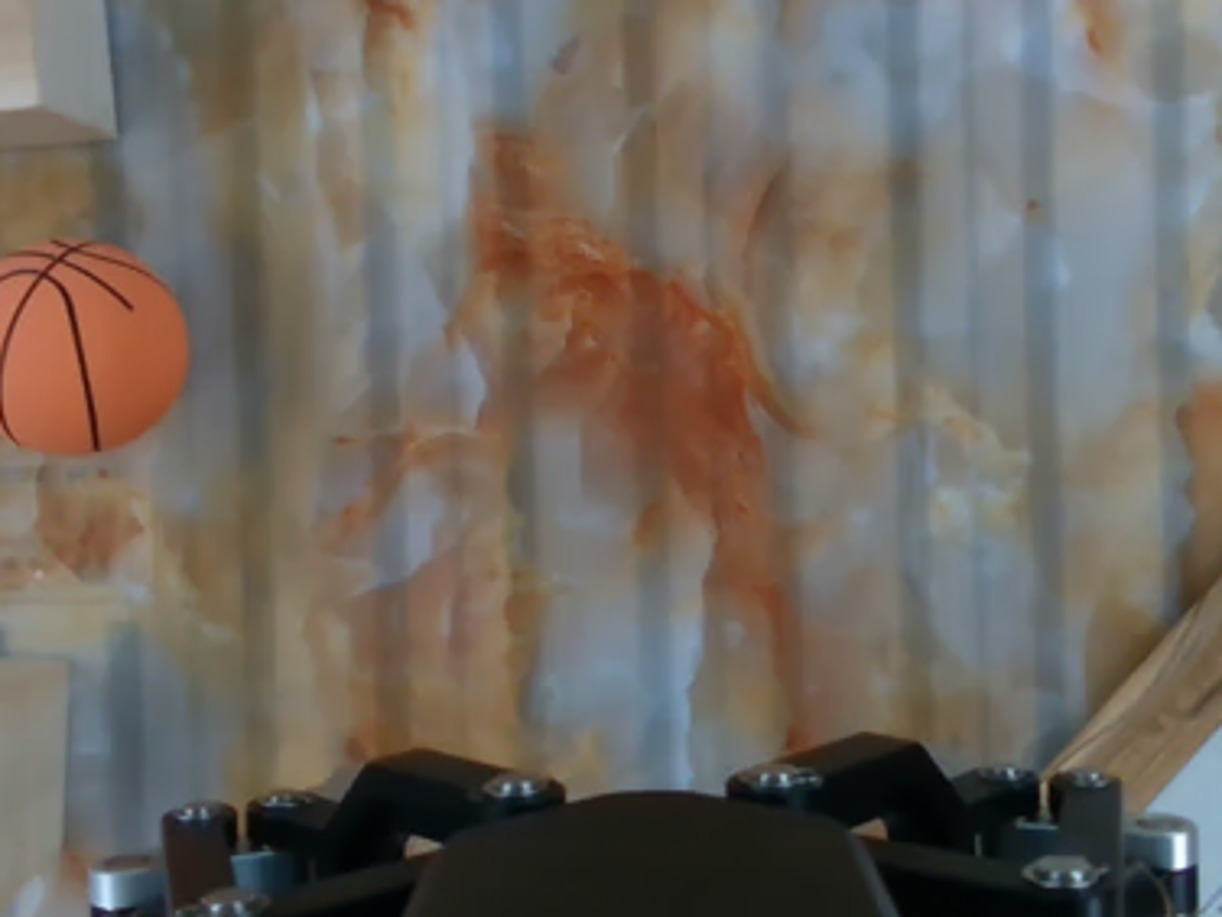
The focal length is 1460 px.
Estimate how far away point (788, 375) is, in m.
0.450
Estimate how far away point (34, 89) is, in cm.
38.2
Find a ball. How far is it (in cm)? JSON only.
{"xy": [69, 333], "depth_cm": 38.7}
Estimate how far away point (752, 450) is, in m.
0.451
